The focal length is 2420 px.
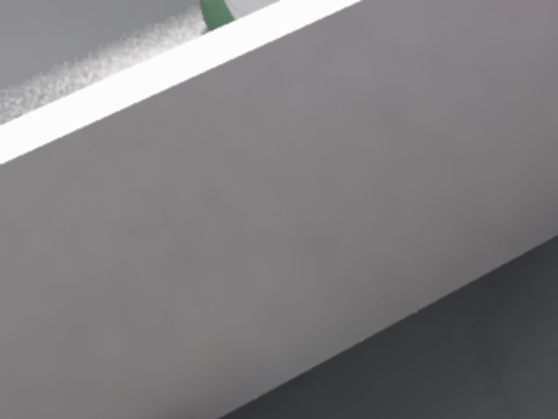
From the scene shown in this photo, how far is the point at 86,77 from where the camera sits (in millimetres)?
818

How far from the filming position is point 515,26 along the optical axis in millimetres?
681

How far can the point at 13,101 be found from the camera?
0.808 metres

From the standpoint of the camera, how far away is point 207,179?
638mm
